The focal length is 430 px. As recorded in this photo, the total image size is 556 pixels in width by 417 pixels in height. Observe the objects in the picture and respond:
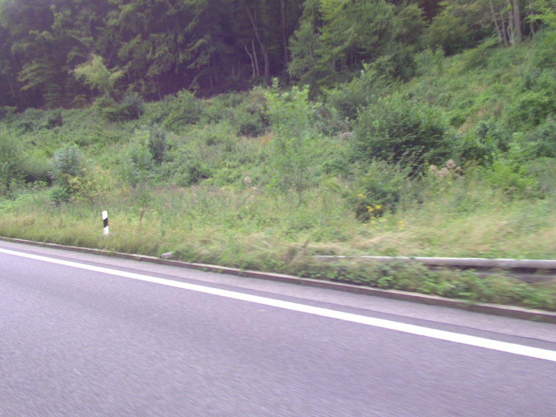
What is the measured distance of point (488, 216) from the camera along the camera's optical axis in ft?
31.0

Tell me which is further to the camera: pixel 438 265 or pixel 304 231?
pixel 304 231

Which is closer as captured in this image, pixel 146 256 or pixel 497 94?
pixel 146 256

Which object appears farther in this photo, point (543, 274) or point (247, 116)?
point (247, 116)

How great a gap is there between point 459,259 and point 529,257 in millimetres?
843

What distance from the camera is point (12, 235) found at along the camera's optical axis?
51.0 feet

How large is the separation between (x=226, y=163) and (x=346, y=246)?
2589 cm

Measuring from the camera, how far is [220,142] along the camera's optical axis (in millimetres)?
40963

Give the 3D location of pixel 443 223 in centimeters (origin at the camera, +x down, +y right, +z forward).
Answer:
(26, 305, 823)

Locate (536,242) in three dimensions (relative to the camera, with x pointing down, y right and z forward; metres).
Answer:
(0.49, 3.88, 6.81)

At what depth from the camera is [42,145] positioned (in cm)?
5873

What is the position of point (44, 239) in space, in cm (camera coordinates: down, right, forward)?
(100, -777, 1373)

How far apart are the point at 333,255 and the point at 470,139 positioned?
20.2 metres

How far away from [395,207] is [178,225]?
6.25 meters

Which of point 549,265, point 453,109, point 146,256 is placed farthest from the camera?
point 453,109

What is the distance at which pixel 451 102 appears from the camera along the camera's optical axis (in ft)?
118

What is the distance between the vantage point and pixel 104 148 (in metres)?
55.3

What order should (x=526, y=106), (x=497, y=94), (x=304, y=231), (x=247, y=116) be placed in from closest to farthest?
(x=304, y=231) → (x=526, y=106) → (x=497, y=94) → (x=247, y=116)

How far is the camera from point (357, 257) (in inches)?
286

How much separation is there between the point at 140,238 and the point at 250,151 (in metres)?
24.3

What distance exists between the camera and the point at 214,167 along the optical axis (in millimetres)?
34527

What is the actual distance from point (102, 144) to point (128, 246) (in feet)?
164

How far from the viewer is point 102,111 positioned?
202 ft
